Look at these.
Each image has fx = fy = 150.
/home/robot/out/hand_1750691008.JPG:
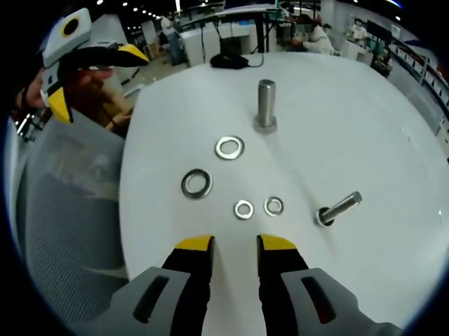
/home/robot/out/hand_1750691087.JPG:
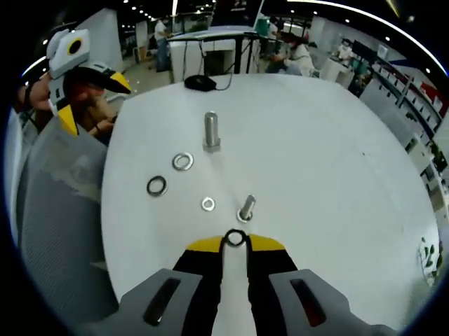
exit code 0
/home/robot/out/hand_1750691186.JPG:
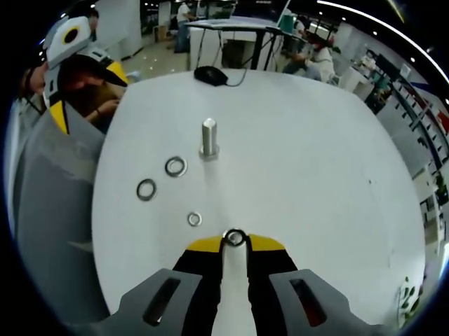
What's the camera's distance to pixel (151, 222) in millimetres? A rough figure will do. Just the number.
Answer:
175
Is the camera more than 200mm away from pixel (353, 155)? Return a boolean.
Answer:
true
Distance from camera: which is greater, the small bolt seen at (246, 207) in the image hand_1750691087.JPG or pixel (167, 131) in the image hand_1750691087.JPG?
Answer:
pixel (167, 131) in the image hand_1750691087.JPG
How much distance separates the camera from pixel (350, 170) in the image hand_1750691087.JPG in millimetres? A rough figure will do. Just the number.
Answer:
246
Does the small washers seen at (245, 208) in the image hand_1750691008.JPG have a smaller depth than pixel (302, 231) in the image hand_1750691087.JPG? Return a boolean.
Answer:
true
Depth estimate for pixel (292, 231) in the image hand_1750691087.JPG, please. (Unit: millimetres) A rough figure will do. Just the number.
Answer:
179
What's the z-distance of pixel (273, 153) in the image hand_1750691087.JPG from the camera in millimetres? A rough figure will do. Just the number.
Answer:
257
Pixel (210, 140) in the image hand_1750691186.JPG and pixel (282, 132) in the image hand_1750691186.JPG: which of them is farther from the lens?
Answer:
pixel (282, 132) in the image hand_1750691186.JPG
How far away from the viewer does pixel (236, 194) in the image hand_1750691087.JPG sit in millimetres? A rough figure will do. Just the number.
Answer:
209
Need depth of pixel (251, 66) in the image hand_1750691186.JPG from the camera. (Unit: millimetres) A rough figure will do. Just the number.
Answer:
647
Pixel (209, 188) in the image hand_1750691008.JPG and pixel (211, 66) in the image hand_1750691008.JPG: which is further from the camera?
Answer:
pixel (211, 66) in the image hand_1750691008.JPG
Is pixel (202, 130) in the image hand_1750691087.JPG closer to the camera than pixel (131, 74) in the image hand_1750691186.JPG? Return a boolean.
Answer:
true
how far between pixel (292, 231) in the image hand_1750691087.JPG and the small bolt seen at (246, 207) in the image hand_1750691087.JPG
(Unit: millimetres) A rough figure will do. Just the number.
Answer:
83
